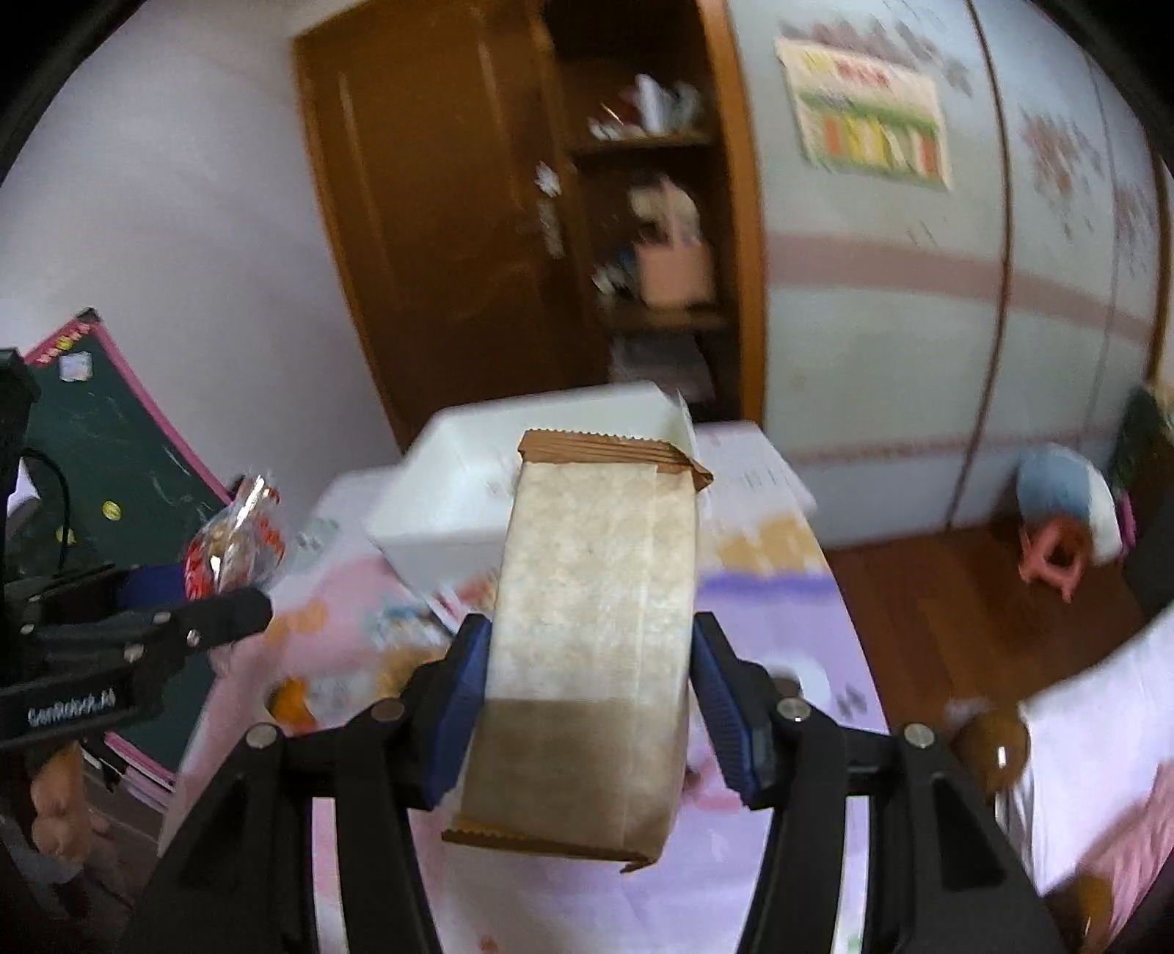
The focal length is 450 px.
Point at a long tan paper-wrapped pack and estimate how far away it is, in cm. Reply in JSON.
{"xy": [577, 756], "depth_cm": 9.6}
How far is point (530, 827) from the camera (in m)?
0.087
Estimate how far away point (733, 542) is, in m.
0.432
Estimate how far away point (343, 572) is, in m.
0.488
